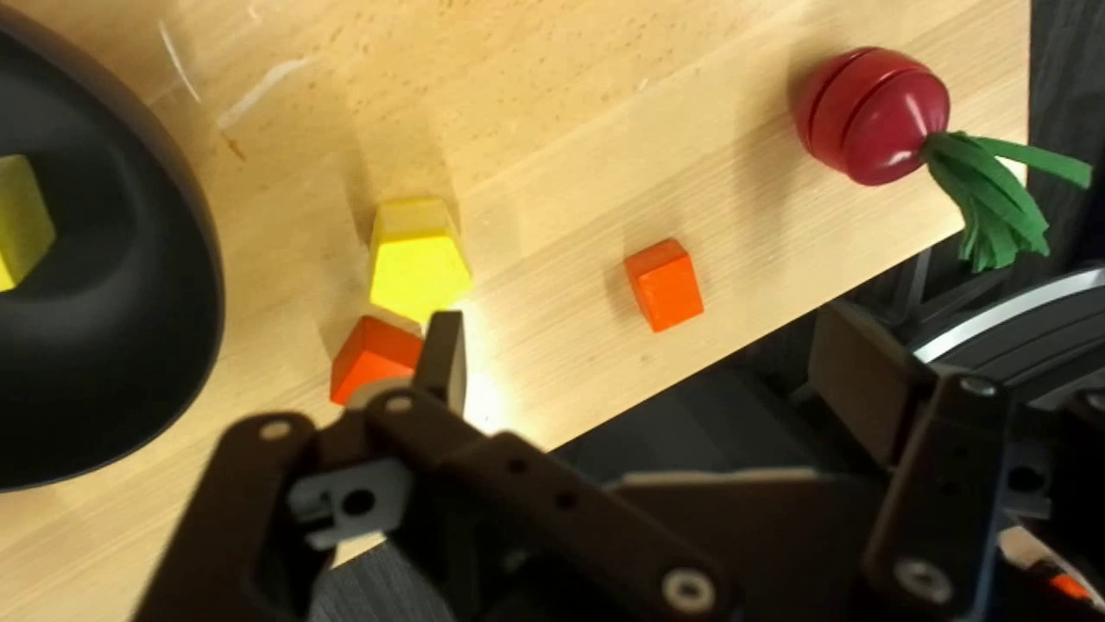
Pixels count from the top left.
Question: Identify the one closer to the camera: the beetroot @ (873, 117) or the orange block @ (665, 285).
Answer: The beetroot.

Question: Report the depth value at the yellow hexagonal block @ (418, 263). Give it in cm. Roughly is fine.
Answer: About 26 cm.

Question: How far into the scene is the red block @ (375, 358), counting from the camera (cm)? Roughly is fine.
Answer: About 29 cm.

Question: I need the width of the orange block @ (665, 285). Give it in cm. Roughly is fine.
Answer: About 3 cm.

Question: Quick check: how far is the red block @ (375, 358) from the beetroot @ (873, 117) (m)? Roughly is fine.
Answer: About 0.23 m.

